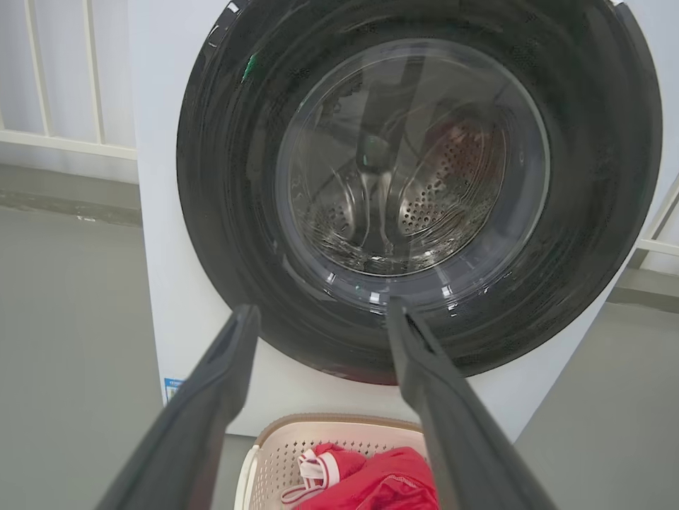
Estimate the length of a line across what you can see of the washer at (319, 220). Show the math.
Physical span ≈ 50.5 cm
Endpoints: (143, 220), (643, 220)
Span in the image = 643 − 143 = 500 px
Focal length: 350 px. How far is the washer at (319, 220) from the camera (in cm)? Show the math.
Distance from the camera = focal length × physical span / span in the image = 350 × 50.5 / 500 = 35.4 cm
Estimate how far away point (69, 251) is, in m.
0.930
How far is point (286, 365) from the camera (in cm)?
46.2
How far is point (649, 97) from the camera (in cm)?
27.8
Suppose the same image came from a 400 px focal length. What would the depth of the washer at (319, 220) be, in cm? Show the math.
Distance from the camera = focal length × physical span / span in the image = 400 × 50.5 / 500 = 40.4 cm
